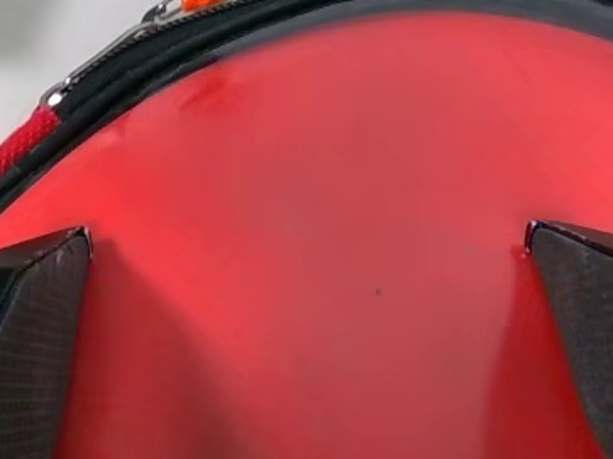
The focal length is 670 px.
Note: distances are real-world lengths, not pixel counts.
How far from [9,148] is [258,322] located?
0.176 feet

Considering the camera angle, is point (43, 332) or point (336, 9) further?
point (336, 9)

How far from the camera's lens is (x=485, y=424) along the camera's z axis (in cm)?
9.5

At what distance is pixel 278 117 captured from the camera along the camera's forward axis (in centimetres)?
11.5

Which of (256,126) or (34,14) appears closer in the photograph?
(256,126)

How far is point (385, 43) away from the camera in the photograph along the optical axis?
0.123m

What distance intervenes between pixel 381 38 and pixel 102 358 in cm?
7.5

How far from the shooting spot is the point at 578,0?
0.439 ft

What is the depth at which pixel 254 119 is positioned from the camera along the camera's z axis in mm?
115

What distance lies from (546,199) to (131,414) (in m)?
0.073

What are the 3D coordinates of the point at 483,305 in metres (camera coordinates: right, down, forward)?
(0.026, 0.011, 0.104)

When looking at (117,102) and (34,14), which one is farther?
(34,14)

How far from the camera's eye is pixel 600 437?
0.087 metres

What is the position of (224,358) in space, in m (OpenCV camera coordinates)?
(-0.012, 0.019, 0.098)

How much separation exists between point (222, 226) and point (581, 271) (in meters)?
0.052

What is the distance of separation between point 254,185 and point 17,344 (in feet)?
0.162

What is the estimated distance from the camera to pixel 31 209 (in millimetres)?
103

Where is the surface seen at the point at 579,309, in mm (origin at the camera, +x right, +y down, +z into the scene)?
(35, 10, 91)

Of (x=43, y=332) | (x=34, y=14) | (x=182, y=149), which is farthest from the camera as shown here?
(x=34, y=14)

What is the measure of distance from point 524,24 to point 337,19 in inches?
1.34

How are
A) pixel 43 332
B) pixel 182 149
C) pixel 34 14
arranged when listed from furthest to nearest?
pixel 34 14
pixel 182 149
pixel 43 332

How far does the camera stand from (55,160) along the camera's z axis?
111 millimetres

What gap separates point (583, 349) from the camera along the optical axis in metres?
0.091
